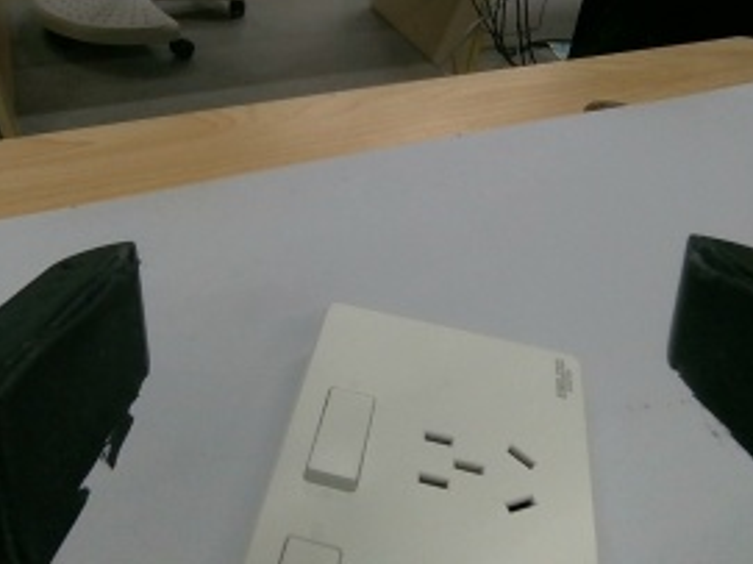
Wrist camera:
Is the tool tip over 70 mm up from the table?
Yes.
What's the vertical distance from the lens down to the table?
175 mm.
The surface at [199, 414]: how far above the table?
0 mm.
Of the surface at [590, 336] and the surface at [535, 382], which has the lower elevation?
The surface at [590, 336].
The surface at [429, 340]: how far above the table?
24 mm.
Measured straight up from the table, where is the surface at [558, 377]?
24 mm.
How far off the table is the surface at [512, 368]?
24 mm.
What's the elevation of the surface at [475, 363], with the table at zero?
24 mm.
